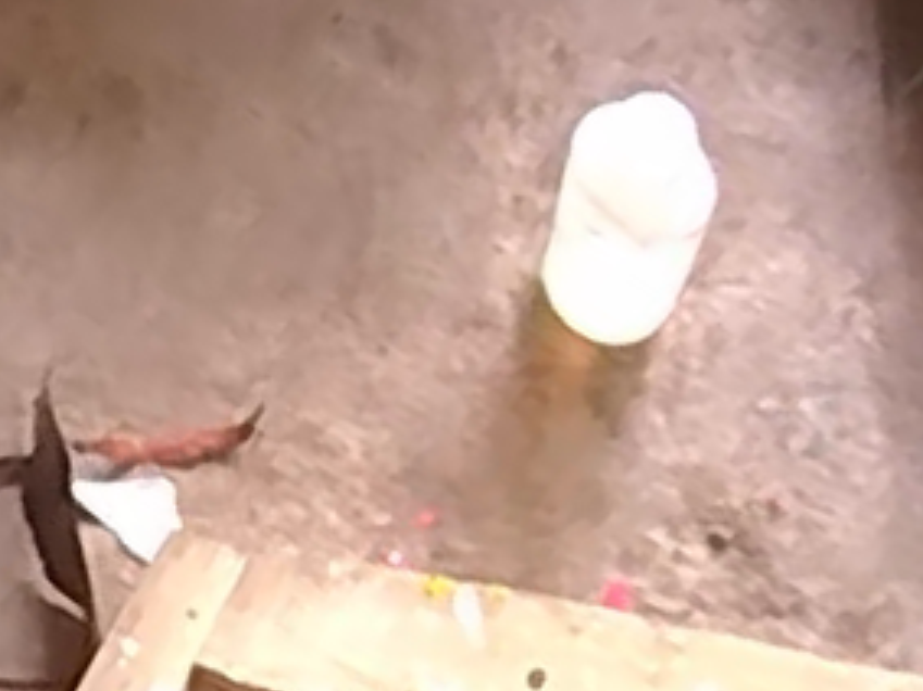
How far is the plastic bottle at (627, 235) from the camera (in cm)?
48.0
